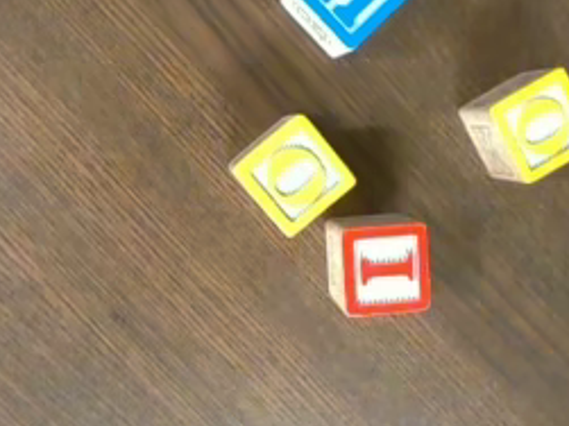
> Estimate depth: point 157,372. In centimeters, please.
28
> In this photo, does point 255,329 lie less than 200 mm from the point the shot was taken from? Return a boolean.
false
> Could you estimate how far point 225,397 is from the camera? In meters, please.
0.28
